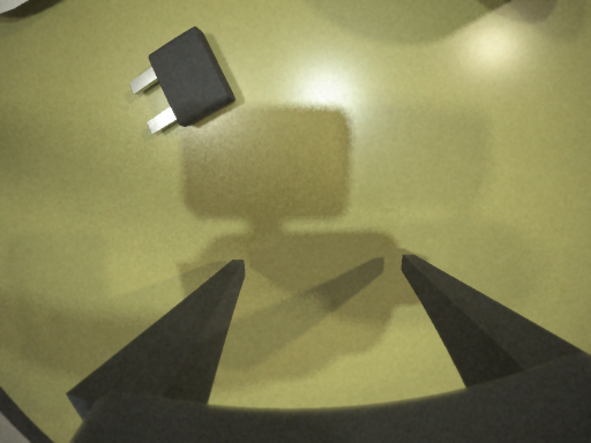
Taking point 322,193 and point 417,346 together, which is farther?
point 417,346

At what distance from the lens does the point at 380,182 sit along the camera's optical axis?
0.442 feet

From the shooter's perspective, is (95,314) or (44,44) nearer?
(44,44)

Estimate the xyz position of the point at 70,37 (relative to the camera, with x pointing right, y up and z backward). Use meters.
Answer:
(-0.125, 0.103, -0.110)

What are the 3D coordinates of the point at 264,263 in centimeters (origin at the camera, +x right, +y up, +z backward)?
(-1.5, -2.1, -14.9)

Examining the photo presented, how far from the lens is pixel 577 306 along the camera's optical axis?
0.159 metres

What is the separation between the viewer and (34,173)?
13.5cm

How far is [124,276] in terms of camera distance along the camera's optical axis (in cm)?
15.4

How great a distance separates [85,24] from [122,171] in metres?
0.089

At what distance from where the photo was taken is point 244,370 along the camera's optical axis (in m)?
0.173

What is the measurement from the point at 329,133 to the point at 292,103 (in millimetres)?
21

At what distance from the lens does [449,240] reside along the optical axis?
5.63 inches

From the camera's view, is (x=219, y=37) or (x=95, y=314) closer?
(x=219, y=37)

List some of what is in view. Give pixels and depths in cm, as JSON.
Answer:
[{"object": "plug", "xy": [185, 81], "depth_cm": 10.9}]

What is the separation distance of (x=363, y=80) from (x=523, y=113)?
0.092 m

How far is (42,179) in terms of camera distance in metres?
0.136

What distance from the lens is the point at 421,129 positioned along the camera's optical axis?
0.414 feet

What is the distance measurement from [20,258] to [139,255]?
119 mm
